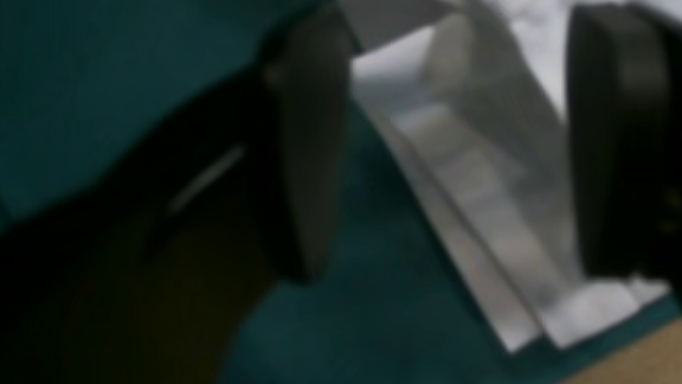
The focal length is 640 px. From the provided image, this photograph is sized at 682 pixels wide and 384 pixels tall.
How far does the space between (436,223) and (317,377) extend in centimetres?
7.3

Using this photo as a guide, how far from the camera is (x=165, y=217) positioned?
7.7 centimetres

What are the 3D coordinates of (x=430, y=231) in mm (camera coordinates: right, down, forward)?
(31, 13, 218)

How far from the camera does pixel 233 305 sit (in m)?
0.095

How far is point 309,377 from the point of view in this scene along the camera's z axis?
242mm

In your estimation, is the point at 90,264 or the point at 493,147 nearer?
the point at 90,264

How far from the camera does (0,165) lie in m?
0.255

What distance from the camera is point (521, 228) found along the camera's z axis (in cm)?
19.7

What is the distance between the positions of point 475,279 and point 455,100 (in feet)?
0.187

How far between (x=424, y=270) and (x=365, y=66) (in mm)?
76

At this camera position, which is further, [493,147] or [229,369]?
[229,369]

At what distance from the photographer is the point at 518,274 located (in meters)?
0.198

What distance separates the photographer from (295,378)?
0.243m

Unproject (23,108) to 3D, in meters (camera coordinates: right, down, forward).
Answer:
(-0.107, -0.030, 0.248)

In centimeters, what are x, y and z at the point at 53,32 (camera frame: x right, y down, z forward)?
(-9.6, -5.6, 23.9)

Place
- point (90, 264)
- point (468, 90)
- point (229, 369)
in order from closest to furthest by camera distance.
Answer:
1. point (90, 264)
2. point (468, 90)
3. point (229, 369)

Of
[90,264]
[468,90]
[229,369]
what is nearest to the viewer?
[90,264]

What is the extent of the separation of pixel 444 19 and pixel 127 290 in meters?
0.128

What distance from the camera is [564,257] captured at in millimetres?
195

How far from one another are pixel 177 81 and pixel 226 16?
2.8 centimetres

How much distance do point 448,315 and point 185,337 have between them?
151mm

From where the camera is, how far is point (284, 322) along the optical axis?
23.9cm
